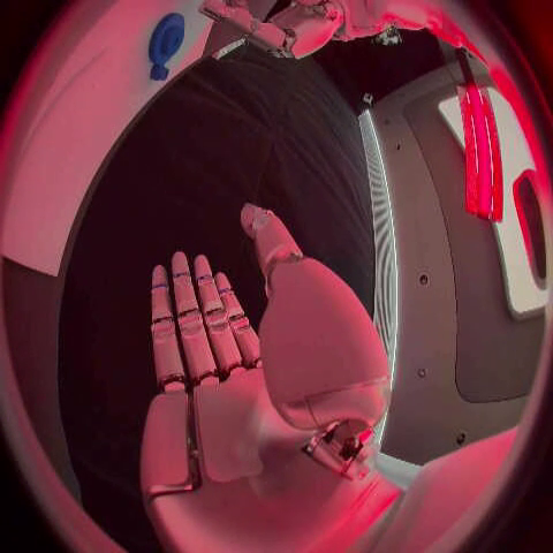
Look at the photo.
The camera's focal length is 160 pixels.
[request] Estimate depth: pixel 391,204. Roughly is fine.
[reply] approx. 1.5 m
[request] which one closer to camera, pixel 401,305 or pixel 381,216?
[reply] pixel 401,305
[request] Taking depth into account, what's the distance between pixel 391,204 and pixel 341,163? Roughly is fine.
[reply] approx. 0.8 m
